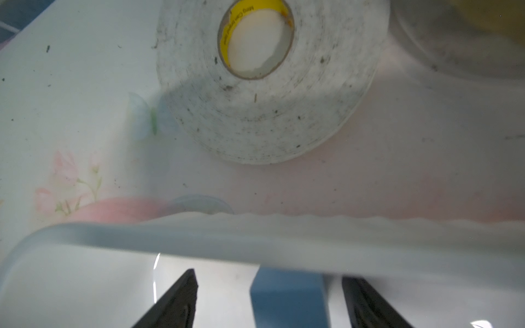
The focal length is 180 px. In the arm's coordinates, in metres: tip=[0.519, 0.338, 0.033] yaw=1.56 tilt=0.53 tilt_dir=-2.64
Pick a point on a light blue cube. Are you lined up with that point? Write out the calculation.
Light blue cube: at (288, 298)
Going straight down, the gripper lands at: (266, 275)
Gap right in the picture ~ 0.014 m
Gap up in the picture ~ 0.003 m
Picture right, in the arm's axes = (cos(yaw), sin(yaw)) = (cos(1.56), sin(1.56)) = (0.011, 1.000)
Picture up, in the arm's axes = (-sin(yaw), cos(yaw)) = (-1.000, 0.011)
Move = gap right * picture right + gap up * picture up = 0.014 * (0.011, 1.000) + 0.003 * (-1.000, 0.011) = (-0.003, 0.014) m
New position = tip + move = (0.519, 0.338) + (-0.003, 0.014) = (0.516, 0.352) m
Distance to move = sqrt((-0.003)**2 + 0.014**2) = 0.014 m
Lined up (within 0.02 m)? 0.014 < 0.02, so yes
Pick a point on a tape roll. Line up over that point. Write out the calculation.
Tape roll: at (264, 79)
Going straight down, the gripper lands at: (266, 275)
Gap right in the picture ~ -0.003 m
Gap up in the picture ~ 0.096 m
Picture right, in the arm's axes = (cos(yaw), sin(yaw)) = (cos(1.56), sin(1.56)) = (0.011, 1.000)
Picture up, in the arm's axes = (-sin(yaw), cos(yaw)) = (-1.000, 0.011)
Move = gap right * picture right + gap up * picture up = -0.003 * (0.011, 1.000) + 0.096 * (-1.000, 0.011) = (-0.096, -0.002) m
New position = tip + move = (0.519, 0.338) + (-0.096, -0.002) = (0.423, 0.336) m
Distance to move = sqrt((-0.096)**2 + (-0.002)**2) = 0.096 m
Lined up before moving (within 0.02 m)? 0.096 >= 0.02, so no
